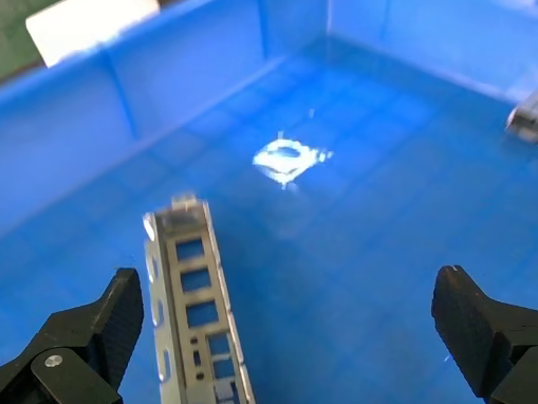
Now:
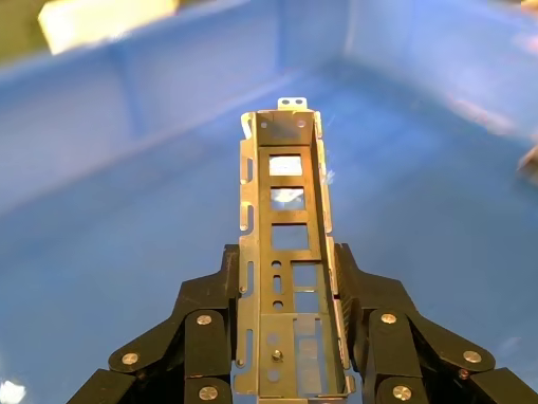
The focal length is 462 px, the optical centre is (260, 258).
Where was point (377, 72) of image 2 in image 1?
[362, 47]
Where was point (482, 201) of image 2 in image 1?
[474, 164]
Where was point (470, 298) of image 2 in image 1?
[470, 258]
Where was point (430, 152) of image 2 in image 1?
[420, 122]
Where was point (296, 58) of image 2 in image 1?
[281, 43]
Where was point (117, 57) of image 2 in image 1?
[113, 65]
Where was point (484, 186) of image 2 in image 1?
[475, 149]
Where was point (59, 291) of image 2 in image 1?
[87, 292]
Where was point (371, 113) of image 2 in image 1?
[360, 89]
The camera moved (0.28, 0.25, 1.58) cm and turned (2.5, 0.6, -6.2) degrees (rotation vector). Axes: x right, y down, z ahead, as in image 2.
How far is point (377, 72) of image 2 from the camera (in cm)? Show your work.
Match in image 1: (362, 47)
Lens distortion: small
Corrected for the turn = (362, 47) rotated by (-2.5, -0.6, 6.2) degrees = (376, 83)
Parallax in y = 83 - 72 = 11 px
Pixels from centre = 83 - 258 = -175 px
Depth = (focal length * move down - pixels from centre * move ahead) / parallax = (462 * 0.25 - (-175) * 1.58) / 11 = (115.5 - (-276.5)) / 11 = 392 / 11 = 35.6 cm
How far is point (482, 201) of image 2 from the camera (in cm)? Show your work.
Match in image 1: (474, 164)
Lens distortion: small
Corrected for the turn = (474, 164) rotated by (-2.5, -0.6, 6.2) degrees = (474, 208)
Parallax in x = 474 - 482 = -8 px, too small to triangulate
Estimated depth: about 26.8 cm
